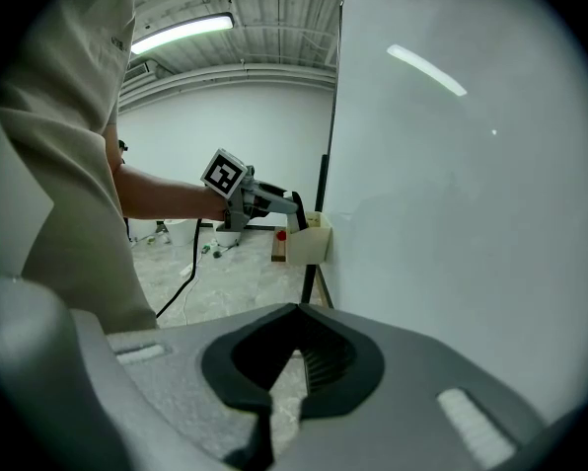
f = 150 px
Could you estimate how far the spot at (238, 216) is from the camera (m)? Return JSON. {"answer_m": 0.3}
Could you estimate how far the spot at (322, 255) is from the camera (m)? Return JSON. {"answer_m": 0.4}
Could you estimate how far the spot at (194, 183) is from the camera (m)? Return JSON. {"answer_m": 2.2}
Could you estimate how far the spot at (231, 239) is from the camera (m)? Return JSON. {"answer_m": 2.0}
